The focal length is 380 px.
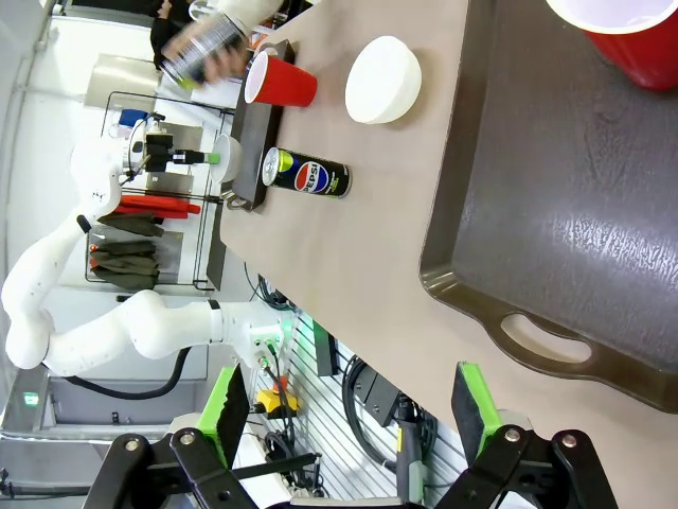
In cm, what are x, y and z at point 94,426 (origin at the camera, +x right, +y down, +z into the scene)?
(-289.3, 193.8, 359.0)

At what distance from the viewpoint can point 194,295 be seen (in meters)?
4.439

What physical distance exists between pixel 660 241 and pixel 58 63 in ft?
15.800

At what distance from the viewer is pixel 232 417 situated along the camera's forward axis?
0.368 ft

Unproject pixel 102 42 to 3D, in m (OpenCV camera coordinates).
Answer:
(-2.628, -2.423, 3.165)

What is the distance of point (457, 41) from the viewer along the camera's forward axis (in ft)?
1.221

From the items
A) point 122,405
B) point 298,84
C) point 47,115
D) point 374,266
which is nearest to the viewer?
point 374,266

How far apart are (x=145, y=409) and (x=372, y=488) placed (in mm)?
4364

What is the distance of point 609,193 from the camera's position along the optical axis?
0.770 feet

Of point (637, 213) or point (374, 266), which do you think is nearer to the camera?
point (637, 213)

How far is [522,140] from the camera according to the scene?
30.2 centimetres

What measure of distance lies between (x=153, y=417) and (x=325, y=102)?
4679 millimetres

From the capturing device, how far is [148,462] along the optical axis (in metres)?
0.083

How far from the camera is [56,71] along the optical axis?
298.7cm

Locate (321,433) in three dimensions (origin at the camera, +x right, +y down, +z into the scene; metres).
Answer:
(-0.042, 0.391, 0.823)

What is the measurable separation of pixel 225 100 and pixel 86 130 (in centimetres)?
162.5

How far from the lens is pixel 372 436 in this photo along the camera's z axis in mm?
670

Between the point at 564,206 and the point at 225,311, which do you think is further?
the point at 225,311

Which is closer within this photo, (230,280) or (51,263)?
(51,263)

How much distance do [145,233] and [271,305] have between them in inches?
148.21

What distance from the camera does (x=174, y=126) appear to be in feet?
12.863

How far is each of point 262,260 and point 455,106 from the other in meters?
0.543

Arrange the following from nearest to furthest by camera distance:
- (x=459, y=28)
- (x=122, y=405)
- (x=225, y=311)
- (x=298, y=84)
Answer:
1. (x=459, y=28)
2. (x=298, y=84)
3. (x=225, y=311)
4. (x=122, y=405)
